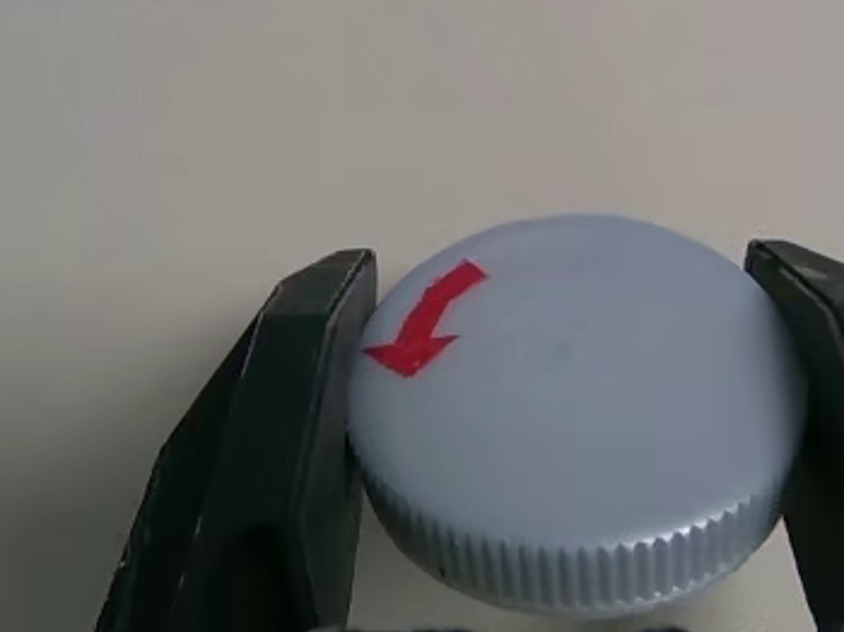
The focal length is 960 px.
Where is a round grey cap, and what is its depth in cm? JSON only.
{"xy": [572, 404], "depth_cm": 9.4}
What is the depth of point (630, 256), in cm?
11.1
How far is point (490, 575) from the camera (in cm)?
8.6
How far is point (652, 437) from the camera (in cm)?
9.2
